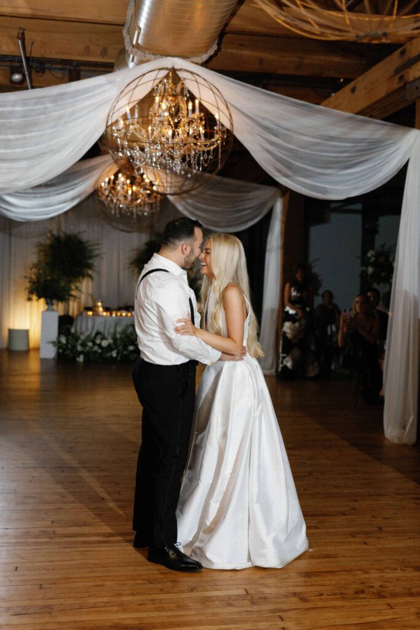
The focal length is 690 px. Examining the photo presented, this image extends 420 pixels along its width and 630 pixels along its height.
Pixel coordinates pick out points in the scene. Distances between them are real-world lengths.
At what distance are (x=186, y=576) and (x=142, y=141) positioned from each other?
3659 millimetres

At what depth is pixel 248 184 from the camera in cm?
901

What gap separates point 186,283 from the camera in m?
3.04

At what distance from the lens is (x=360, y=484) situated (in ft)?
14.7

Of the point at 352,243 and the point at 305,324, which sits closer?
the point at 305,324

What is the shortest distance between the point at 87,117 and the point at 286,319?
5165 mm

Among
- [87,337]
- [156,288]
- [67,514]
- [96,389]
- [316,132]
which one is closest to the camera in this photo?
[156,288]

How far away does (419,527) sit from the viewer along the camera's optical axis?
3734 mm

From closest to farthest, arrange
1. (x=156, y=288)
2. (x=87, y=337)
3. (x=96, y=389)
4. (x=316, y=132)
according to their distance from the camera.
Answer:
(x=156, y=288), (x=316, y=132), (x=96, y=389), (x=87, y=337)

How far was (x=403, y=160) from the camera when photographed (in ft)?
17.6

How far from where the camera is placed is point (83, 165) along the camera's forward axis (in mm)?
7023

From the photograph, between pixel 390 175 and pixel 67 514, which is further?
pixel 390 175

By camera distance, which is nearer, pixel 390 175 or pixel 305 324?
pixel 390 175

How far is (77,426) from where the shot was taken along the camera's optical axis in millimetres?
5969

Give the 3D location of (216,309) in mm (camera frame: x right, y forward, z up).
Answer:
(32, 3244, 25)

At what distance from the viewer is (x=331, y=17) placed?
2.48m

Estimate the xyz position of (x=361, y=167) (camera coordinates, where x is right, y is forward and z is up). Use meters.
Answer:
(1.14, 5.23, 1.12)

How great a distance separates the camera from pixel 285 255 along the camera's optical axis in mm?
9539

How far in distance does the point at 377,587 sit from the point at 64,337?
877 cm

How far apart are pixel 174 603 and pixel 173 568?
300mm

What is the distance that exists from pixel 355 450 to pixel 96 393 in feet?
11.1

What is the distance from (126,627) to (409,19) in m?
2.43

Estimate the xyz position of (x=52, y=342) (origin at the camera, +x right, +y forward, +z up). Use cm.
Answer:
(-252, 1107, -44)
